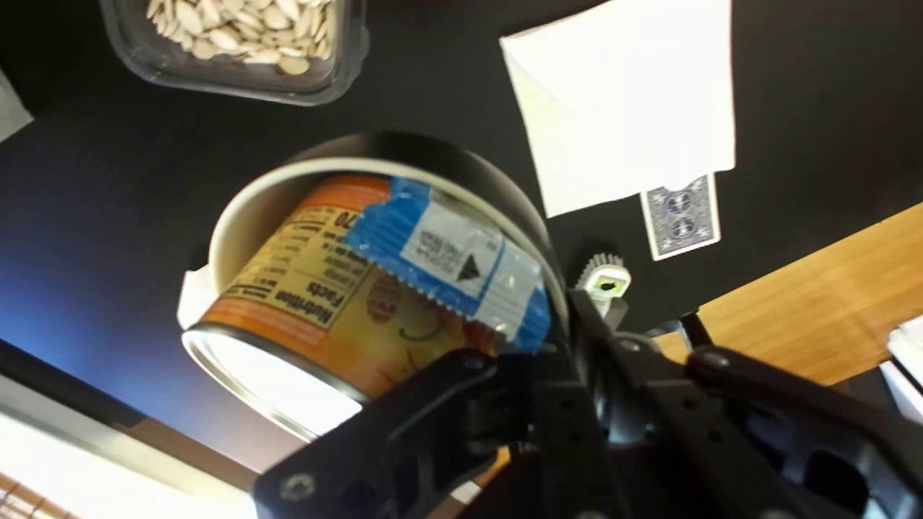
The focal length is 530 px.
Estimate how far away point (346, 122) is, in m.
0.418
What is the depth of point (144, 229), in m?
0.469
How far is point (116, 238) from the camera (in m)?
0.473
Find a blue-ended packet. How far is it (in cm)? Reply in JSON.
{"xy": [418, 233], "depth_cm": 13.1}
